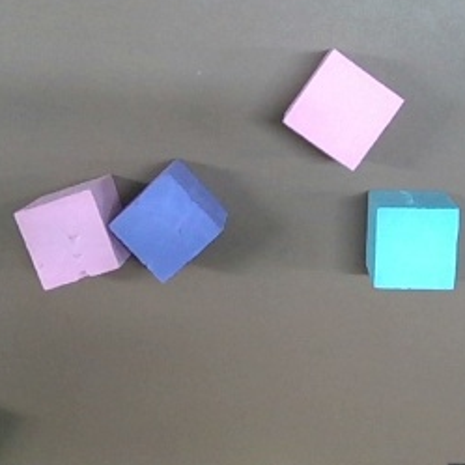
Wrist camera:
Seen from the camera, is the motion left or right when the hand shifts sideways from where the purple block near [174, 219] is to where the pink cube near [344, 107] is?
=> right
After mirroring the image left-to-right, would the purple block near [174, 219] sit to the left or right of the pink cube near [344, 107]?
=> right
